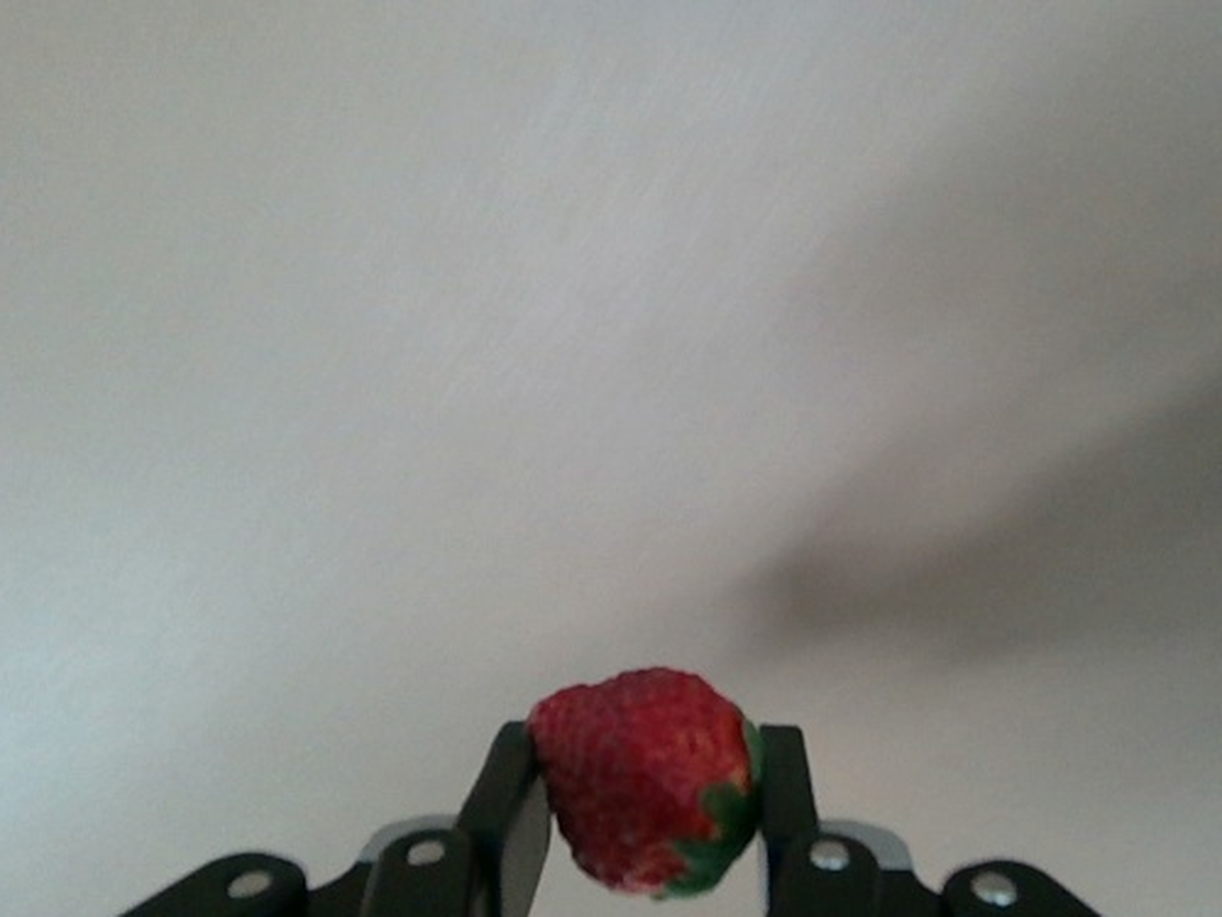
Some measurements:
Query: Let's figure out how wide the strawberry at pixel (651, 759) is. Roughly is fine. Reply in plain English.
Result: 3 cm or so.
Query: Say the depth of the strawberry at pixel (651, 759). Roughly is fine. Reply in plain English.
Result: Roughly 14 cm from the viewpoint.
